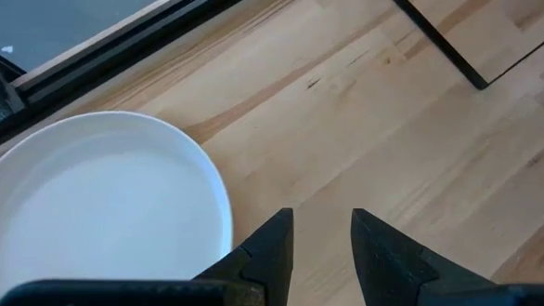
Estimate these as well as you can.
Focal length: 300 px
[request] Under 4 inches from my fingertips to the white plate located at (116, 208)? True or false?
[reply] false
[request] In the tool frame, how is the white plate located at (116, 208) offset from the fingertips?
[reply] left: 5.9 inches / down: 2.0 inches / forward: 4.3 inches
